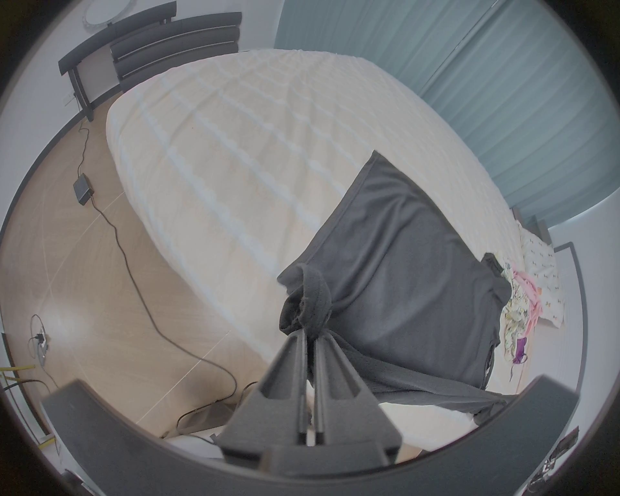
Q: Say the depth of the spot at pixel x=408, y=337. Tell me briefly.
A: About 19.8 centimeters from the camera.
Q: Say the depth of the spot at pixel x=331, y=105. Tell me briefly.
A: About 32.5 centimeters from the camera.
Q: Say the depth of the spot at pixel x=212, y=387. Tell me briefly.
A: About 41.2 centimeters from the camera.
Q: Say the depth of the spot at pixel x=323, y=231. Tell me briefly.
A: About 20.8 centimeters from the camera.
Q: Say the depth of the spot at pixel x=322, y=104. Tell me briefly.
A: About 31.6 centimeters from the camera.
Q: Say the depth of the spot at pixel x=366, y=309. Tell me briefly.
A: About 19.1 centimeters from the camera.
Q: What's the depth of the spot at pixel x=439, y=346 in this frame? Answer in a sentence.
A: It's roughly 20.3 centimeters from the lens.
